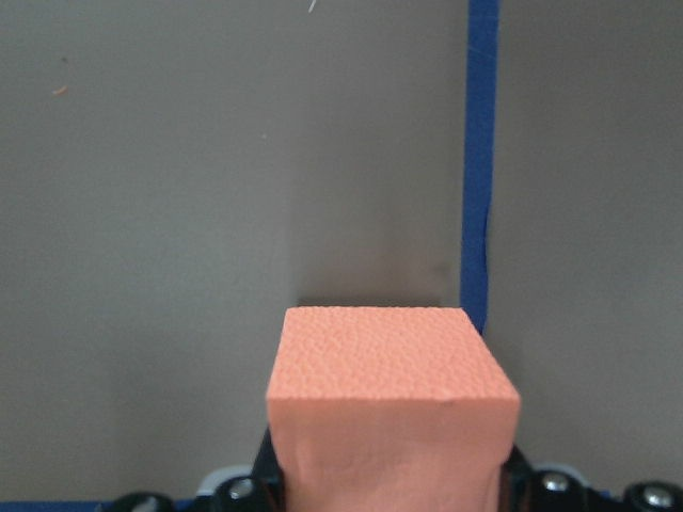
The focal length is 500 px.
### I need to know if the surface at (x=642, y=96) is closer than 7 cm to the camera. Write 1 for yes and 0 for no.
0

### Need the closer of the surface at (x=462, y=378) and the surface at (x=116, y=376) to the camera.
the surface at (x=462, y=378)

### Does the surface at (x=122, y=413) fall at a range of less than 40 cm from the camera? Write 1 for yes and 0 for no.
1

### How far back from the lens is the surface at (x=178, y=25) (centimetres)?
16.1 cm

### Estimate the distance from the camera to the surface at (x=28, y=48). Report lengths in centimetres.
16.2 cm

### Determine whether the surface at (x=636, y=286) is positioned at a distance of less than 10 cm from the camera. Write 1 for yes and 0 for no.
0

### How long would a straight line from the surface at (x=122, y=413) to the surface at (x=636, y=286) be (centimetres)?
19.0 cm

### If you measured straight from the surface at (x=28, y=48) to the surface at (x=116, y=376) with a ruler, what would you get (centimetres)?
11.5 cm

